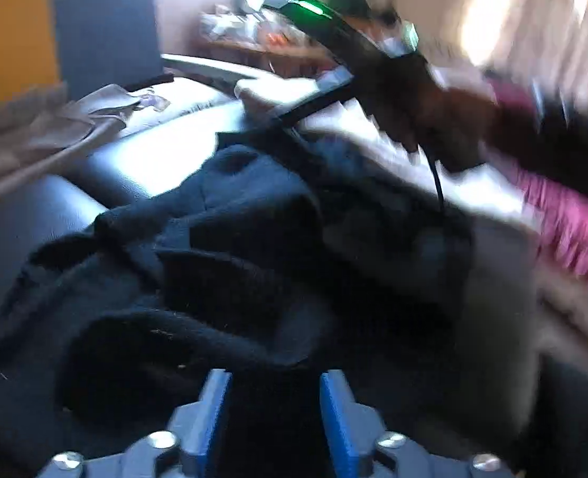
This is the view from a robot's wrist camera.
Q: I need the actual distance from the black knit garment seen at (230, 251) to pixel (183, 420), not the on-screen one.
A: roughly 11.5 cm
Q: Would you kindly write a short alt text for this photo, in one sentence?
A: A dark garment lies in front of a gripper while a blurred hand holds a device above it.
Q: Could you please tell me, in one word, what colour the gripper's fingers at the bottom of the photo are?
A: Blue
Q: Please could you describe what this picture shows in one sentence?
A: The picture shows a crumpled dark garment spread over a surface, with a gripper's two fingers in the foreground, a blurred hand holding a dark device with a green light, and other fabrics in the background.
Q: Using depth, how far is pixel (77, 355) from pixel (166, 286)?
A: roughly 6.7 cm
